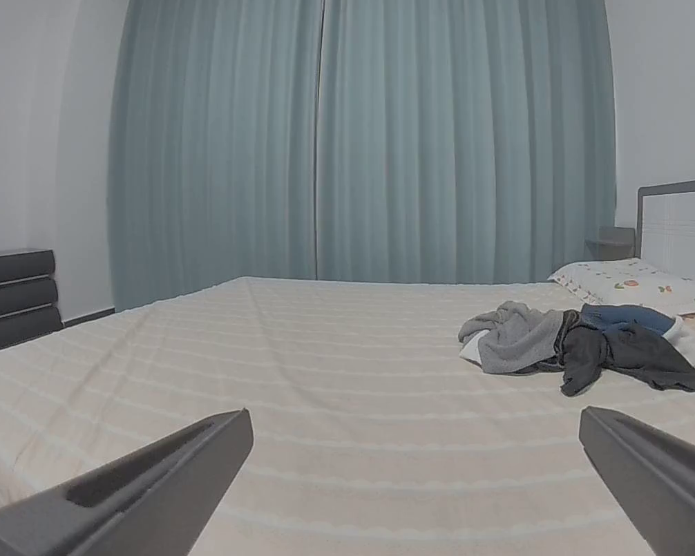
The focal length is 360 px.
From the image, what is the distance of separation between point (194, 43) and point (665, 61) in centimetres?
273.0

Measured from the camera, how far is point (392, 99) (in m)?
1.80

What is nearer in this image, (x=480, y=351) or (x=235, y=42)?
(x=480, y=351)

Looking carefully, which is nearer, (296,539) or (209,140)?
(296,539)

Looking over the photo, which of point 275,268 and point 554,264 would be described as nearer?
point 554,264

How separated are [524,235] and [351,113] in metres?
1.17

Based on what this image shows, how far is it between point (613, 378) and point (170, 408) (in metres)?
0.80

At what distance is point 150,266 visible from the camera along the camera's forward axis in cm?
239.2

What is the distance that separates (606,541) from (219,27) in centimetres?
281.3

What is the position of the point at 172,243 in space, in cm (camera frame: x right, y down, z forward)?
(-117.0, -21.0, 230.8)

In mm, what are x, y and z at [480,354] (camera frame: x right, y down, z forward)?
(263, 159, 685)

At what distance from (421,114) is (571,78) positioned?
89.8 centimetres

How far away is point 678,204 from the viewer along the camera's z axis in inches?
39.79

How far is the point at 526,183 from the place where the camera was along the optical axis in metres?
1.70

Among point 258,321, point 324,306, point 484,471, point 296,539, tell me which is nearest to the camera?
point 296,539

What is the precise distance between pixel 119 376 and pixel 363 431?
50.8 cm

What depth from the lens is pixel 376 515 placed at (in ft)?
1.15

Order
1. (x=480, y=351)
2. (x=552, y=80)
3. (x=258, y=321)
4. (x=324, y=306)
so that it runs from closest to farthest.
(x=480, y=351) → (x=258, y=321) → (x=324, y=306) → (x=552, y=80)

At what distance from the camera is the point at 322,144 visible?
1940 millimetres

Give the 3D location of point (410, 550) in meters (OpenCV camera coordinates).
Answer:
(0.050, 0.264, 0.299)

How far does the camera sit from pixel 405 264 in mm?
1931

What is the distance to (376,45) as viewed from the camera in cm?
177.1

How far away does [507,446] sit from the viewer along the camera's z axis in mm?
439
